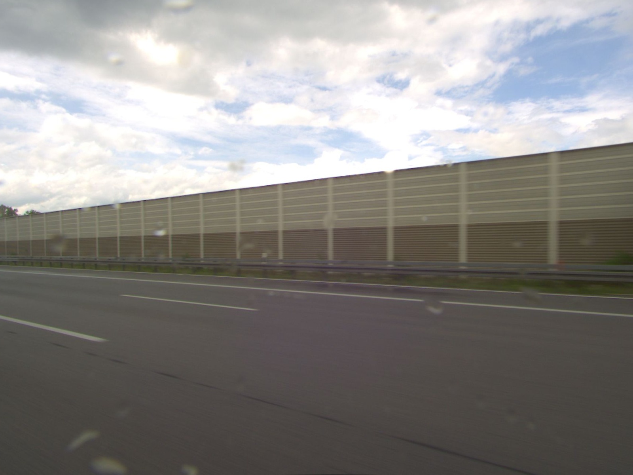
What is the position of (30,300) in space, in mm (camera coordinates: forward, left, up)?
(11764, 8425, -1781)

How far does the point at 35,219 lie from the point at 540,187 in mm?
54699

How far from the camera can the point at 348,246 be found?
76.2 ft

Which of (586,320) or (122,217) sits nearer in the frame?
(586,320)

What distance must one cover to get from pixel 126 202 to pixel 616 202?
1461 inches

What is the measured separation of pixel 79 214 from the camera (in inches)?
1666

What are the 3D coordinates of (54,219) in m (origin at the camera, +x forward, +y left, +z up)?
(46.17, 30.23, 1.94)

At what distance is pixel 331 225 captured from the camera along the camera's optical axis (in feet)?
78.6

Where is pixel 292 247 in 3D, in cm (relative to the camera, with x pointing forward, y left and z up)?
(2564, 155, -65)

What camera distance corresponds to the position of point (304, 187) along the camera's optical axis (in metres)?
25.3

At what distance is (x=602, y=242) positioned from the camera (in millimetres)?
16132

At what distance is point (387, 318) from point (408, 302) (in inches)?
107

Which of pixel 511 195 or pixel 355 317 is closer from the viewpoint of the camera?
pixel 355 317

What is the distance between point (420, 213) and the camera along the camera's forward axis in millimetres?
20887

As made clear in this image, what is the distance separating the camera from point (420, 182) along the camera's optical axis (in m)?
20.9

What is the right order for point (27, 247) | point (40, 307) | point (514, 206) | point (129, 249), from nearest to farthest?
point (40, 307) < point (514, 206) < point (129, 249) < point (27, 247)

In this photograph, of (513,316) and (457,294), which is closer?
(513,316)

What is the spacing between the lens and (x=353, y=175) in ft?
75.8

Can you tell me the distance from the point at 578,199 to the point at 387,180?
9.27 meters

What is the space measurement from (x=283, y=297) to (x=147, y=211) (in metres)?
27.2

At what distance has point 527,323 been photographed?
7914 mm

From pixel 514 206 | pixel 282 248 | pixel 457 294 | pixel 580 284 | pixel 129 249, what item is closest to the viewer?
pixel 457 294

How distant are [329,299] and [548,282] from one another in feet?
33.9
